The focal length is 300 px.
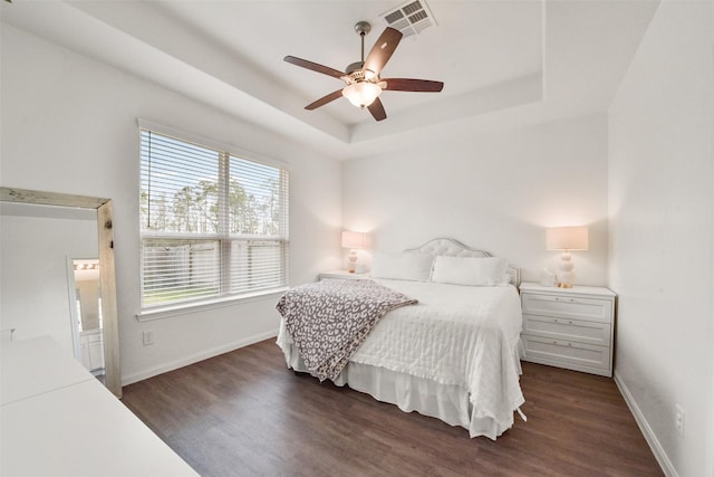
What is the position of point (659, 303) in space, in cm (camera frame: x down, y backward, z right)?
(37, -175, 174)

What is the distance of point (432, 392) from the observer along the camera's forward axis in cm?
206

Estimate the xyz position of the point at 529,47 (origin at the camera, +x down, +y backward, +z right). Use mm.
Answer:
(-1603, -2559, 1449)

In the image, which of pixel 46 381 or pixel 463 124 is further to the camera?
pixel 463 124

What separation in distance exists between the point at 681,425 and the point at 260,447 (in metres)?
2.14

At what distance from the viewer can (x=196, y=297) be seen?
307 cm

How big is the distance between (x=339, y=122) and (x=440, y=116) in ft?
4.32

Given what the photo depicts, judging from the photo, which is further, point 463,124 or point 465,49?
point 463,124

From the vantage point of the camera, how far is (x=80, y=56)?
2.30 metres

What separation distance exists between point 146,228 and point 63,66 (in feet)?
4.22

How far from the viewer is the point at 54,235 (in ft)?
6.77

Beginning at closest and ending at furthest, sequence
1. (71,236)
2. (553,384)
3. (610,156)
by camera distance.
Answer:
(71,236) → (553,384) → (610,156)

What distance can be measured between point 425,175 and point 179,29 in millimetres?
3106

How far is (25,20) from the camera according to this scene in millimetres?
1966

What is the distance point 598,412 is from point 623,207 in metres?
1.63

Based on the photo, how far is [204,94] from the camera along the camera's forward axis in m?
2.89

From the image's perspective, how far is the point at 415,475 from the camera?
1558mm

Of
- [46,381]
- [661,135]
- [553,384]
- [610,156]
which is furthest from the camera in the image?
[610,156]

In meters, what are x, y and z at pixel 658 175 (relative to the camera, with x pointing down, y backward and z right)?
(-0.37, -1.78, 1.77)

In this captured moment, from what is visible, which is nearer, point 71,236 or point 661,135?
point 661,135

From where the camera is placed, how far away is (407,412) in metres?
2.12

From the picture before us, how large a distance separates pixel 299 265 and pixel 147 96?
2468 millimetres

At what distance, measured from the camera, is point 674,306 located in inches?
60.9
